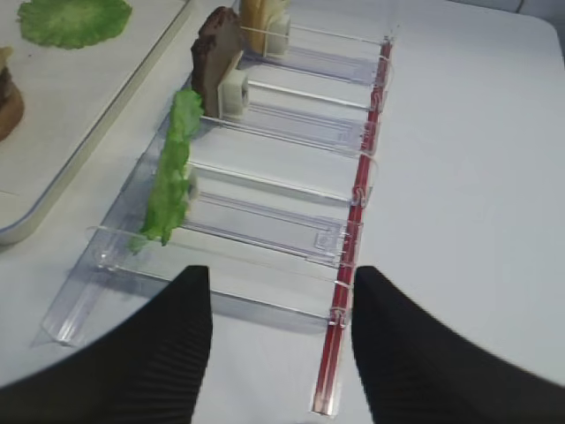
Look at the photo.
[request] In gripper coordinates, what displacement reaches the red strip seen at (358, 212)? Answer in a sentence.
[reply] Move 62 mm to the right, 72 mm down and 219 mm forward.
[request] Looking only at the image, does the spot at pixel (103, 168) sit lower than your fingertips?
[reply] No.
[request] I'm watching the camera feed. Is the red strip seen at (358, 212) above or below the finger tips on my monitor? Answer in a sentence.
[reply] In the picture, the red strip seen at (358, 212) is above the finger tips.
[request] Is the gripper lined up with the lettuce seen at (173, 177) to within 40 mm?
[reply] no
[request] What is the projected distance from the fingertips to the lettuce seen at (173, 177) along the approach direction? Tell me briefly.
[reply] 129 mm more.
